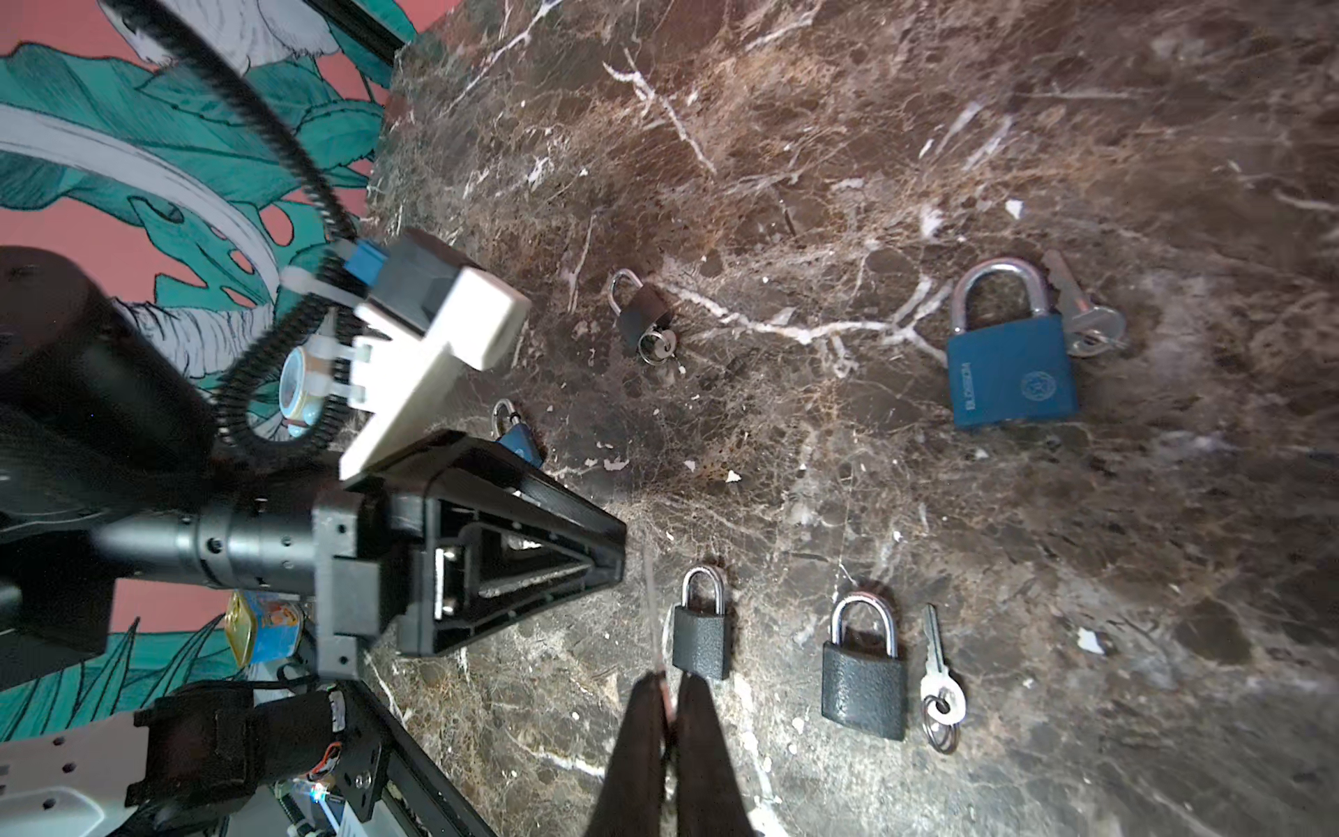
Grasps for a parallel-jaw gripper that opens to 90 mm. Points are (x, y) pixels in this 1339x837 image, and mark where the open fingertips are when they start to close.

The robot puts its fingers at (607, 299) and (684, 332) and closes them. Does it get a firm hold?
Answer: No

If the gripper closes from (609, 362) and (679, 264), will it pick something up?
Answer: Yes

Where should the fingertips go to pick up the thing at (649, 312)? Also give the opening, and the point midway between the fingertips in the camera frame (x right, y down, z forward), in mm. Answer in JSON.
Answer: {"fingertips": [[618, 347], [670, 279]], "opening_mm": 54, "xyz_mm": [-13, -72, 303]}

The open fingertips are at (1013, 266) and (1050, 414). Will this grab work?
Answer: No

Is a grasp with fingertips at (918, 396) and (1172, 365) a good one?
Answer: Yes

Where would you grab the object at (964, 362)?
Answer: [[919, 341], [1163, 335]]

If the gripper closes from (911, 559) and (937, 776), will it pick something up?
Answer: No

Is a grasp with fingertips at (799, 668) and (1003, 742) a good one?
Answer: No

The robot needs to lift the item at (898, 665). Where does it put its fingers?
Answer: [[804, 700], [933, 632]]

